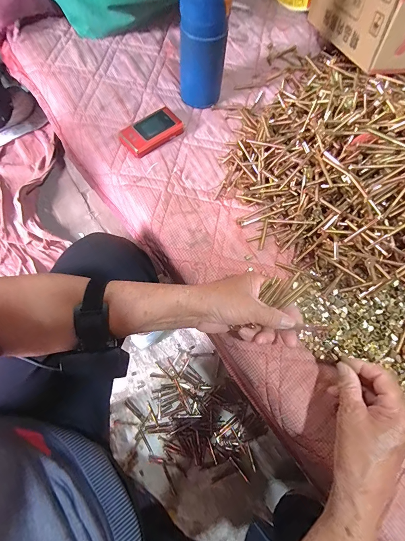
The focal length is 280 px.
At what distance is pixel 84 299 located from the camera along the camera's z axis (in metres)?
0.32

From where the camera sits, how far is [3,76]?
42.37 inches

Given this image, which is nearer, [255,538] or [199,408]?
[255,538]

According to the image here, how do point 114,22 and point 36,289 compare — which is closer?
point 36,289

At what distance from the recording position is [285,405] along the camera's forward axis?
1.144 feet

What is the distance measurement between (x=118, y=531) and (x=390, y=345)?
0.39 meters

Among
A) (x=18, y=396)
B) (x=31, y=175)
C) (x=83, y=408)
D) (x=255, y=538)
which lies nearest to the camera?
(x=255, y=538)

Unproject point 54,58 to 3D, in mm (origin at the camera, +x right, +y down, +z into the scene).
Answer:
(-281, -403, 537)

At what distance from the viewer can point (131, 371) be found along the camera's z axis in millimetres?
801

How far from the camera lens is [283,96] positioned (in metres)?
0.53

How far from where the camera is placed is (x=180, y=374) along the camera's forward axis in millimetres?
802

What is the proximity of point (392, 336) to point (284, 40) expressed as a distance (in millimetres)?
640

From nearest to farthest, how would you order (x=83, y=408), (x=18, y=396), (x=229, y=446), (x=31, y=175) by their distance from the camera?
(x=18, y=396) → (x=83, y=408) → (x=229, y=446) → (x=31, y=175)

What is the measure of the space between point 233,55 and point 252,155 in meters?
0.27

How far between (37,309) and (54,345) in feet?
0.16

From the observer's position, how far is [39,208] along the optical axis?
3.133 ft

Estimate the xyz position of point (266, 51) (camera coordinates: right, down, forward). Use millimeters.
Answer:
(134, -459, 591)

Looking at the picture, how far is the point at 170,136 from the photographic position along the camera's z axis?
483mm

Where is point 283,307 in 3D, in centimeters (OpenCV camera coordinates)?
(9.7, 4.4, 33.8)

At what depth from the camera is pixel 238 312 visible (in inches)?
12.29

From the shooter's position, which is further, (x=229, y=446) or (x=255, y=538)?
(x=229, y=446)

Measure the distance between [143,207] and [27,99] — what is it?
943mm

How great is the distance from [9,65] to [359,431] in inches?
32.35
